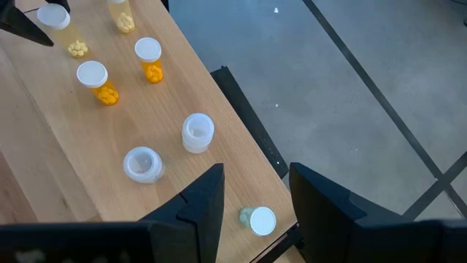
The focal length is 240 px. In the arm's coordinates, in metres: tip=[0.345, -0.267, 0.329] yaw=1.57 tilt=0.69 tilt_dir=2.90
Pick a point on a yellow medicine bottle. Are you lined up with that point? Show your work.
Yellow medicine bottle: pixel (91, 71)
Where the gripper would land, going straight down: (216, 193)
Error right in the image ≈ -0.134 m
Error up in the image ≈ 0.109 m
Image right, in the arm's axes = (cos(yaw), sin(yaw)) = (cos(1.57), sin(1.57)) = (0.001, 1.000)
Image up, in the arm's axes = (-sin(yaw), cos(yaw)) = (-1.000, 0.001)
Move = error right × image right + error up × image up = -0.134 × (0.001, 1.000) + 0.109 × (-1.000, 0.001) = (-0.109, -0.134) m
Goal = tip + move = (0.345, -0.267) + (-0.109, -0.134) = (0.236, -0.401) m
Length of the move = √((-0.109)² + (-0.134)²) = 0.173 m
Lined up (within 0.02 m)? 0.173 ≥ 0.02, so no
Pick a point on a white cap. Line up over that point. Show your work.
White cap: pixel (148, 50)
Where the gripper would land, going straight down: (216, 193)
Error right in the image ≈ -0.086 m
Error up in the image ≈ 0.146 m
Image right, in the arm's axes = (cos(yaw), sin(yaw)) = (cos(1.57), sin(1.57)) = (0.001, 1.000)
Image up, in the arm's axes = (-sin(yaw), cos(yaw)) = (-1.000, 0.001)
Move = error right × image right + error up × image up = -0.086 × (0.001, 1.000) + 0.146 × (-1.000, 0.001) = (-0.146, -0.086) m
Goal = tip + move = (0.345, -0.267) + (-0.146, -0.086) = (0.199, -0.353) m
Length of the move = √((-0.146)² + (-0.086)²) = 0.169 m
Already lined up (within 0.02 m)? 0.169 ≥ 0.02, so no
